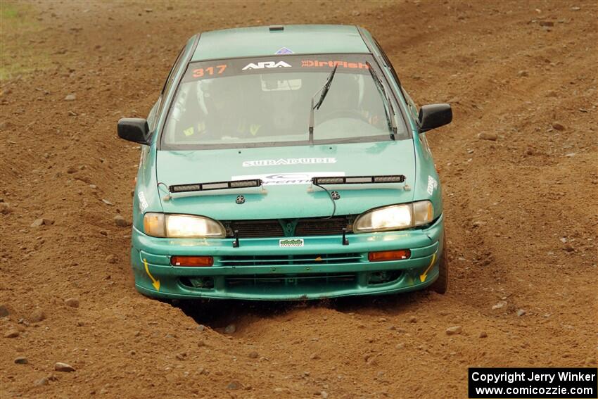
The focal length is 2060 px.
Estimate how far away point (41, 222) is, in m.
17.406
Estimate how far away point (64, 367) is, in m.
10.961
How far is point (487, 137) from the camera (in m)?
22.203
